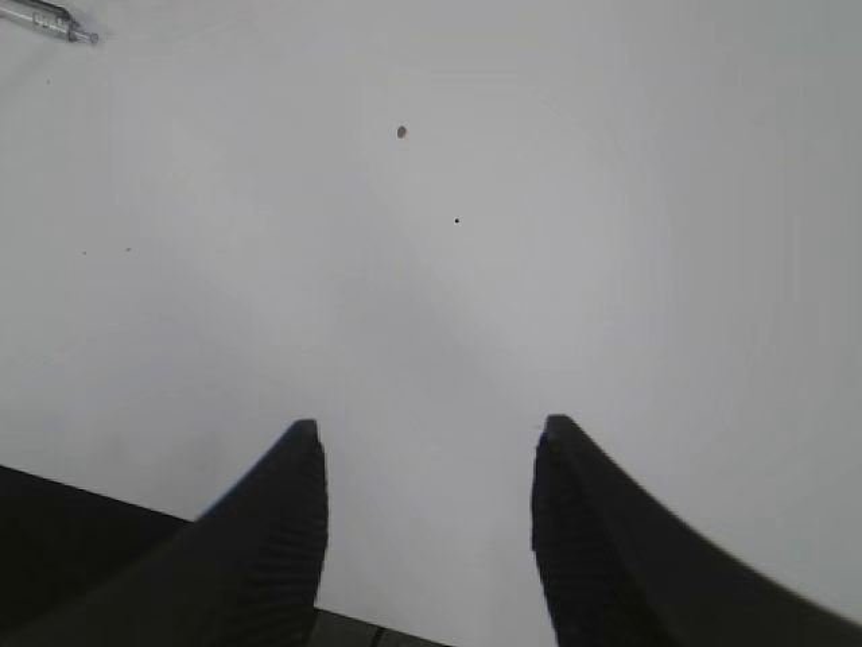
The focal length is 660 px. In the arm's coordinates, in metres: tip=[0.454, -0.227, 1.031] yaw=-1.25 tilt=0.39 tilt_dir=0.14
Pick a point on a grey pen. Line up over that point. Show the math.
Grey pen: at (63, 23)
Going straight down, the gripper lands at: (385, 325)
Error right in the picture: about -0.166 m
Error up in the picture: about 0.160 m
Picture right, in the arm's axes = (cos(yaw), sin(yaw)) = (cos(-1.25), sin(-1.25)) = (0.315, -0.949)
Picture up, in the arm's axes = (-sin(yaw), cos(yaw)) = (0.949, 0.315)
Move = error right * picture right + error up * picture up = -0.166 * (0.315, -0.949) + 0.160 * (0.949, 0.315) = (0.100, 0.208) m
Goal = tip + move = (0.454, -0.227) + (0.100, 0.208) = (0.554, -0.019) m
Length of the move = sqrt(0.100^2 + 0.208^2) = 0.231 m
Lined up before the move (within 0.02 m)? 0.231 >= 0.02, so no
